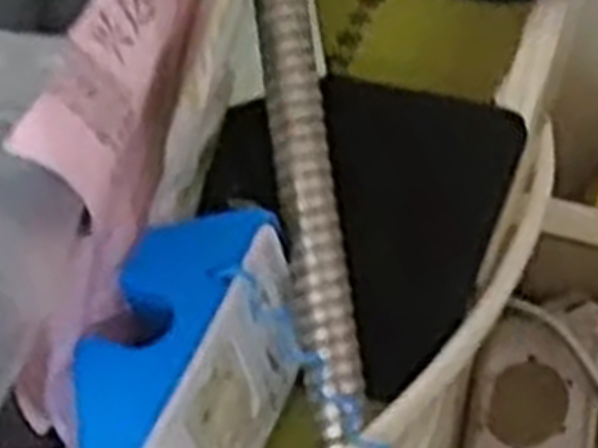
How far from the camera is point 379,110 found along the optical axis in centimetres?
31.8

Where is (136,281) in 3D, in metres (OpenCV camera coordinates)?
(-0.029, 0.010, 0.254)

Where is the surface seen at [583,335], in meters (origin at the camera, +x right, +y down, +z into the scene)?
(0.099, 0.039, 0.477)

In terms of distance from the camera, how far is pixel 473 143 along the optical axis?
1.029ft

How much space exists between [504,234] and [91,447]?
0.11 meters

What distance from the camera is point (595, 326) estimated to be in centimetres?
47.8

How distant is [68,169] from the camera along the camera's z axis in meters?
0.21

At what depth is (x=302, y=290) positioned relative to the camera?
0.26 meters

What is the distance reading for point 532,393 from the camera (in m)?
0.48

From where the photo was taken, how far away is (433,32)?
0.35 meters

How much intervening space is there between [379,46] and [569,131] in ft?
1.61

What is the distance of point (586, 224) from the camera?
0.49 m

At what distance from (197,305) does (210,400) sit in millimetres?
17

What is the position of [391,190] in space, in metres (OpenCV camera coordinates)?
(0.020, -0.007, 0.301)

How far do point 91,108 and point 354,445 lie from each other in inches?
3.03

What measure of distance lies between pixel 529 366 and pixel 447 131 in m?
0.19

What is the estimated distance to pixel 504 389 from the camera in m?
0.49
